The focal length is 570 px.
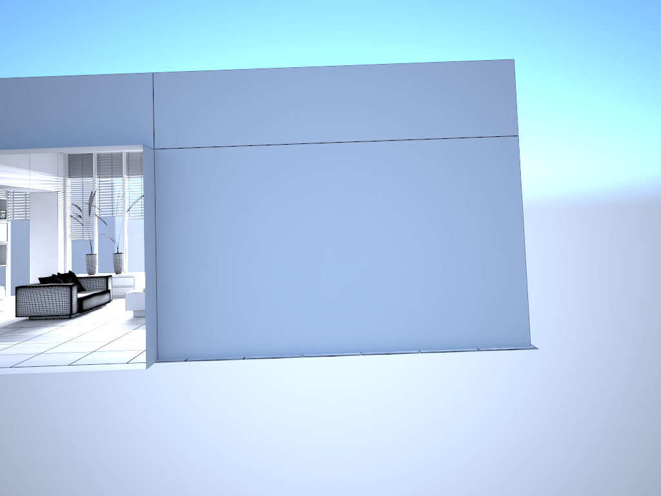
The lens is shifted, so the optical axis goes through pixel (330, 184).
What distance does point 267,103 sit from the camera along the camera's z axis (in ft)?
20.1

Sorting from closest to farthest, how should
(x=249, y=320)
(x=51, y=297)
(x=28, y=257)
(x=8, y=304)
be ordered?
(x=249, y=320) < (x=51, y=297) < (x=8, y=304) < (x=28, y=257)

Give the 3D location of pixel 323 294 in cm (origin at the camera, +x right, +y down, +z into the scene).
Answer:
(-7, 116, 598)

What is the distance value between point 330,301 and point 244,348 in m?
1.02

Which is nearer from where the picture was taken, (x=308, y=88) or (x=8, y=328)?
(x=308, y=88)

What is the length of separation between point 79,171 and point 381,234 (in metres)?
8.83

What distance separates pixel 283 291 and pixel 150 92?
2.56m

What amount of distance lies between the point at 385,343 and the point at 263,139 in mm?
2501

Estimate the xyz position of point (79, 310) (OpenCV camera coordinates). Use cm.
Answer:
(-400, 201, 905)

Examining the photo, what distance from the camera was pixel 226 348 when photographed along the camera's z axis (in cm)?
595

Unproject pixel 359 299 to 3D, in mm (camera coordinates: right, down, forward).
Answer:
(302, 1210, 5976)

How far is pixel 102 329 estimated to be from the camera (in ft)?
26.1

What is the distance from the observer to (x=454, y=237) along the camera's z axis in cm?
601

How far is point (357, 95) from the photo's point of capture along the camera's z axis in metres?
6.12

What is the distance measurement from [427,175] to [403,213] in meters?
0.47

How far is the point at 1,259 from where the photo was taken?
34.8 feet

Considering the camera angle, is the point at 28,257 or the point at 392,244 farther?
the point at 28,257

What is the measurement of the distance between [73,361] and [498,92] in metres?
5.35

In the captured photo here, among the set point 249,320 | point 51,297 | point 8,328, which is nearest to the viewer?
point 249,320

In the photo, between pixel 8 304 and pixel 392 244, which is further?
pixel 8 304

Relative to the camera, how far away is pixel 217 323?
5970 millimetres

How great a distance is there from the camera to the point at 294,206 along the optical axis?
605cm

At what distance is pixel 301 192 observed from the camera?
6.05 meters
